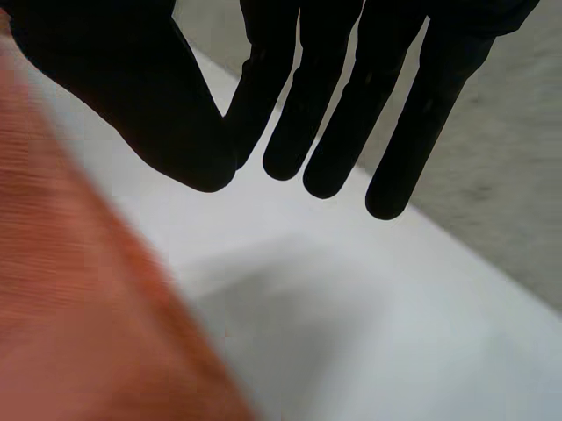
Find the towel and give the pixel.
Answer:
(80, 307)

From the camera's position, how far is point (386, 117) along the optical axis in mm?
528

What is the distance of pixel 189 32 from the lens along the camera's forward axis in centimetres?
73.3

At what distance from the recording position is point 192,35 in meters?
0.725

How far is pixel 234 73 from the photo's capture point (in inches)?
26.34
